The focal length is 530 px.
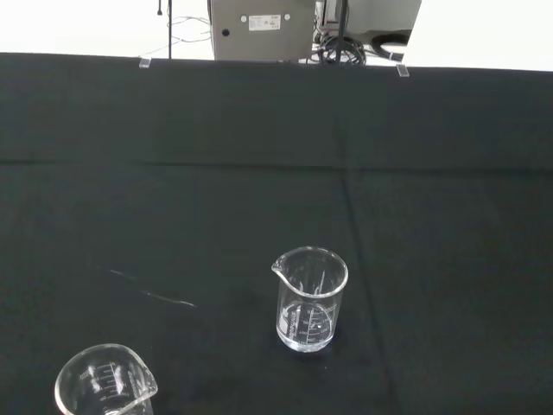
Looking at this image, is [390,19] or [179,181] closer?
[179,181]

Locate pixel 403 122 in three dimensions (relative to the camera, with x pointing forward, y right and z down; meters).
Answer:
(0.897, 0.211, -0.146)

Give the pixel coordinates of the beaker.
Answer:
[311, 298]

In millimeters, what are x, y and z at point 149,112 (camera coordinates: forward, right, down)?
(869, -213, -157)

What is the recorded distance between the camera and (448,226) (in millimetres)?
711

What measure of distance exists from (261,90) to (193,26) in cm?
184.7

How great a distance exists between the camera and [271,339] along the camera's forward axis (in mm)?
563

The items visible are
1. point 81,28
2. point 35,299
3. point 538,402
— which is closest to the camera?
point 538,402

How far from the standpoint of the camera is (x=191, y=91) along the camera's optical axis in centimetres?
92.7

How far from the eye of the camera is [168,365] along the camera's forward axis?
53.4 centimetres

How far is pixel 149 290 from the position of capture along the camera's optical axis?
1.976 ft

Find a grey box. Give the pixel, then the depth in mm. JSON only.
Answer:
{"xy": [259, 26], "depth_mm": 2117}

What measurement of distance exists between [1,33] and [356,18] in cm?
169.7

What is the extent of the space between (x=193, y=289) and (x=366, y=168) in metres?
0.336

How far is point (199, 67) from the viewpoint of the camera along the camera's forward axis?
992 millimetres

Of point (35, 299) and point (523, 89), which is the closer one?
point (35, 299)

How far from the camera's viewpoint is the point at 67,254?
2.081ft

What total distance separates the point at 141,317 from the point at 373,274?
274mm

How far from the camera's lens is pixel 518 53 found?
124.8 cm
